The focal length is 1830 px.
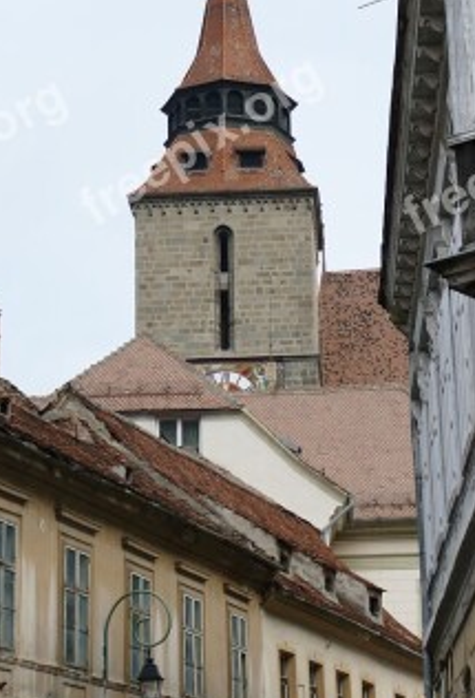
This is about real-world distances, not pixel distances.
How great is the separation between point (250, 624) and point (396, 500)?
18.4 meters

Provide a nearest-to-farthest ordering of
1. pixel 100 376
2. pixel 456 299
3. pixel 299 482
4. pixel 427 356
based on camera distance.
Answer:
pixel 456 299
pixel 427 356
pixel 299 482
pixel 100 376

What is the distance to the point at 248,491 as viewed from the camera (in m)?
40.4

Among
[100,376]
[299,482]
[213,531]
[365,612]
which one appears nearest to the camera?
[213,531]

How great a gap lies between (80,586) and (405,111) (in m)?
11.3

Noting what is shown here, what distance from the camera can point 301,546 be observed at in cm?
3772

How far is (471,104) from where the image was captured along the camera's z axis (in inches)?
430

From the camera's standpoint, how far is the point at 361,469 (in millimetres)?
53473

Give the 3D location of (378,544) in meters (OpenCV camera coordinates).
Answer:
(3.70, 5.10, 48.38)

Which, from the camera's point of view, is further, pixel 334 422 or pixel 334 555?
pixel 334 422

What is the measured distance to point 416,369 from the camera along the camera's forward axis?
24626mm

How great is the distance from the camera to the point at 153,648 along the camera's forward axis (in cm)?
2741

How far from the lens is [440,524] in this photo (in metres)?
22.1

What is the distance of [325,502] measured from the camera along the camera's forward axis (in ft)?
153

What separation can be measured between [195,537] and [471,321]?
13477mm

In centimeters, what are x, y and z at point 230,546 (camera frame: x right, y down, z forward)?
(-11, 323, 3037)

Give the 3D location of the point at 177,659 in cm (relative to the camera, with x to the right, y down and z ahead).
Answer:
(-91, 475, 2854)

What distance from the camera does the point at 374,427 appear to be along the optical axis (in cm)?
5693

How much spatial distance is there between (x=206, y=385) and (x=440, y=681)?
28947mm

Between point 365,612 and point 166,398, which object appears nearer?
point 365,612

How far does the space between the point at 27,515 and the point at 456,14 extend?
1443 cm

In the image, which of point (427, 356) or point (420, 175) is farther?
point (427, 356)

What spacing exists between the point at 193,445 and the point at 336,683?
1417cm
